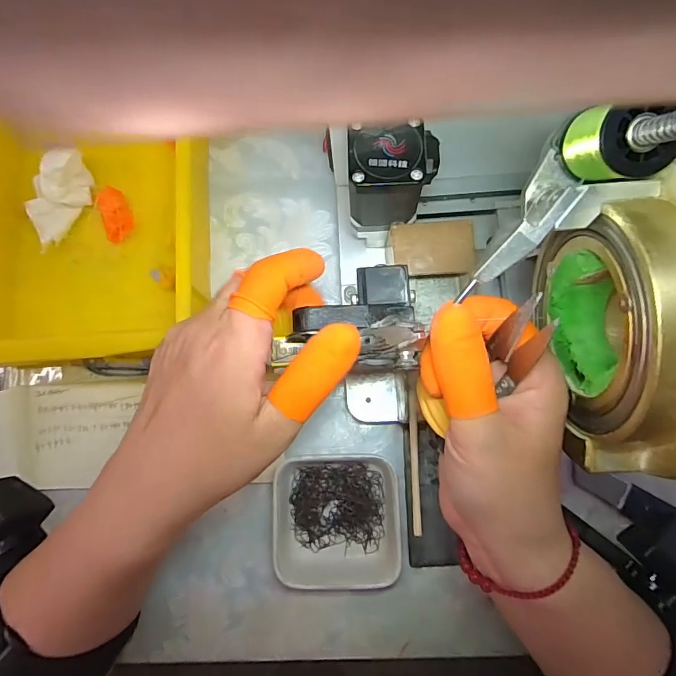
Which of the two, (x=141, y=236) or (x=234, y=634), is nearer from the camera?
(x=234, y=634)

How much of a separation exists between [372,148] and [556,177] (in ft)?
0.320

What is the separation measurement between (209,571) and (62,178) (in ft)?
1.007

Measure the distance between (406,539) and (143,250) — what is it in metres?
0.291

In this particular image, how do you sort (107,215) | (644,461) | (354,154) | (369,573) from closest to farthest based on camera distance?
(644,461) → (354,154) → (369,573) → (107,215)

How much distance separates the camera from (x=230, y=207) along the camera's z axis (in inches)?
13.97

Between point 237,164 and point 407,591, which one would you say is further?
point 237,164

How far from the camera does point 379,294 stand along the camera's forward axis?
210 millimetres

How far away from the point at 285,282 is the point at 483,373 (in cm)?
8.7

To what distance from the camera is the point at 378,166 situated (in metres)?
0.237

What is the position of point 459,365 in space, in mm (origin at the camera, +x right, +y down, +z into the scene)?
(47, 11, 173)

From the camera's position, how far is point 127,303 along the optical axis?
0.348m

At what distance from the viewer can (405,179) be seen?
0.780ft

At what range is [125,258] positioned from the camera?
34.8 centimetres

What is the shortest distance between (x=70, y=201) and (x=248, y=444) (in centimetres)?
28.3

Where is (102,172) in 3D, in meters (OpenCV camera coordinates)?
(-0.185, -0.130, 0.349)

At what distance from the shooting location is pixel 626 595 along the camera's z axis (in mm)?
204

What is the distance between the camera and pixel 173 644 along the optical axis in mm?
301

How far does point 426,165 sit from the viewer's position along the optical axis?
237 mm

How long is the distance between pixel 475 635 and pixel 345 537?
0.105 metres

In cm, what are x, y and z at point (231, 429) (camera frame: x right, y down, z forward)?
(-4.2, 3.6, 17.4)

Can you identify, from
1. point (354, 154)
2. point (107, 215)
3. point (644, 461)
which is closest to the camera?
point (644, 461)
